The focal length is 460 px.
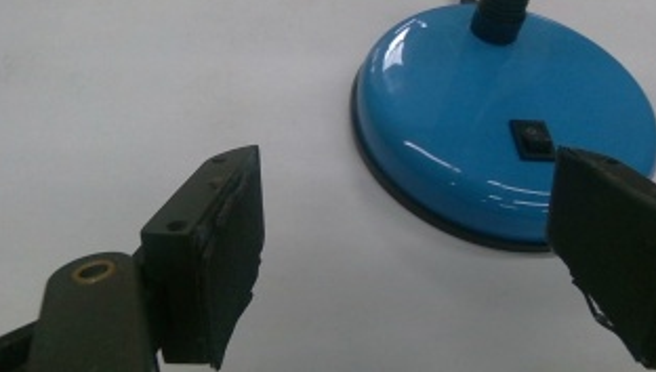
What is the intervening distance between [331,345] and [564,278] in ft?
0.31

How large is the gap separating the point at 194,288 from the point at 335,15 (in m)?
0.23

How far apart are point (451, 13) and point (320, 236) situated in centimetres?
13.6

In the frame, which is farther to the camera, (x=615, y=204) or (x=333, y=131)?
(x=333, y=131)

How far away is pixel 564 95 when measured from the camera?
0.640ft

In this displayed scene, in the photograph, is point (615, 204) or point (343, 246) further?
point (343, 246)

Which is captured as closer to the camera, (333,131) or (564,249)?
(564,249)

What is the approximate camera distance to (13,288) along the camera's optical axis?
16.5 cm

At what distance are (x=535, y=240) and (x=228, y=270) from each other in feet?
0.44

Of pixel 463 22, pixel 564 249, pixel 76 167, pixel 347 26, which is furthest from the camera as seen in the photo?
pixel 347 26

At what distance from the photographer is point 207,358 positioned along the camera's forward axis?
7.4cm

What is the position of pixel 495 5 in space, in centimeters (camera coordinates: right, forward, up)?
(7.7, 20.3, 8.4)

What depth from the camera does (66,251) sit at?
0.17 meters

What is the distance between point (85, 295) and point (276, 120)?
159 mm

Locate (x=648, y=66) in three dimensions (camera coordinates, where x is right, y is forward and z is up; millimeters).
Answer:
(187, 250, 70)

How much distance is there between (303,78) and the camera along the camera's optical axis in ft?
0.76

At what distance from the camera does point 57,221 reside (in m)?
0.18

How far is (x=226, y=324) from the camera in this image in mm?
79

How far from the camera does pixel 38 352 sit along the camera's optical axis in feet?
0.18

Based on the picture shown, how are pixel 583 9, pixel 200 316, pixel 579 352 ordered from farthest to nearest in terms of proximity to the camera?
pixel 583 9 → pixel 579 352 → pixel 200 316

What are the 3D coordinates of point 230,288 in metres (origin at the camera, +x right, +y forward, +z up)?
(-0.017, 0.081, -0.018)

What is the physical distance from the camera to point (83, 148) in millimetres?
202
